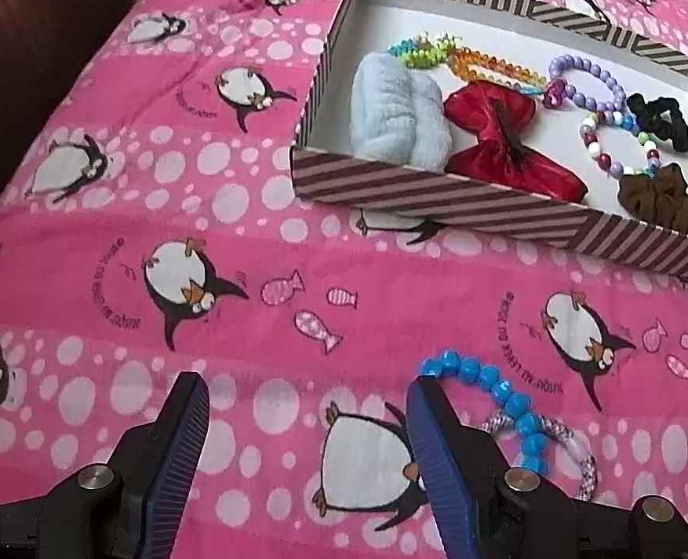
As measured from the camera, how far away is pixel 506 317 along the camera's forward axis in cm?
21.8

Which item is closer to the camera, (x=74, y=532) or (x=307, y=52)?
(x=74, y=532)

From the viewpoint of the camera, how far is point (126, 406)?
0.599ft

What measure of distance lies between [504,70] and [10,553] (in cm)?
36.6

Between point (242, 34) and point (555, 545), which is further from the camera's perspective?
point (242, 34)

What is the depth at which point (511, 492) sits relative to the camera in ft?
0.249

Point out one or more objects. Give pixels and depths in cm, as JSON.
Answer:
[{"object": "pink penguin-print quilt", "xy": [232, 246], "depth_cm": 22.8}]

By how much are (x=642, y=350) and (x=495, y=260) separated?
0.093 meters

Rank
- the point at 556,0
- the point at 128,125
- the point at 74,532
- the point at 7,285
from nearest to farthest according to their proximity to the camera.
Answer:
the point at 74,532
the point at 7,285
the point at 128,125
the point at 556,0

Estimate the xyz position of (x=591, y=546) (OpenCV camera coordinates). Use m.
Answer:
(0.043, 0.045, 0.066)

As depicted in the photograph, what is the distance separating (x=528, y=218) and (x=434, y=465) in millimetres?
160

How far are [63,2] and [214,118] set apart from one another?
1.109 ft

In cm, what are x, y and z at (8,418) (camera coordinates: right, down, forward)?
(-14.7, 6.3, 17.0)

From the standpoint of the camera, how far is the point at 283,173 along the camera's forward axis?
0.253 m

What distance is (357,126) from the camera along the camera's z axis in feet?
0.777

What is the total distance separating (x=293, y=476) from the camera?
0.176 m

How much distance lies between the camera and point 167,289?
8.40 inches

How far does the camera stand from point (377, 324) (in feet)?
0.698
